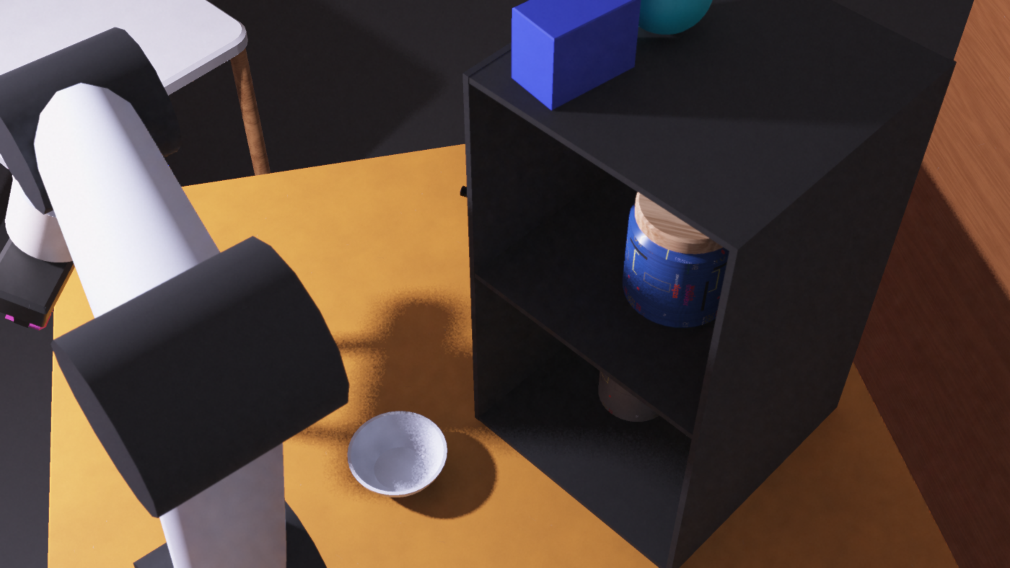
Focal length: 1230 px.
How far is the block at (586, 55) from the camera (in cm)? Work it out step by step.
Real size ≈ 8.5 cm
Edge pixels: (512, 55), (635, 55)
Apparent size = 635 - 512 = 123 px
Distance = focal length × real size / apparent size = 1230 × 8.5 / 123 = 85.0 cm
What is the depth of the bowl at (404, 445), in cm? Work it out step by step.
Real size ≈ 8.4 cm
Edge pixels: (364, 486), (430, 420)
Apparent size = √((430 - 364)² + (486 - 420)²) = 93 px
Distance = focal length × real size / apparent size = 1230 × 8.4 / 93 = 111.1 cm
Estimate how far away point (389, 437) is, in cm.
113.2
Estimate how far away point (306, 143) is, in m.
2.48
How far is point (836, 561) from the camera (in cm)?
105.9
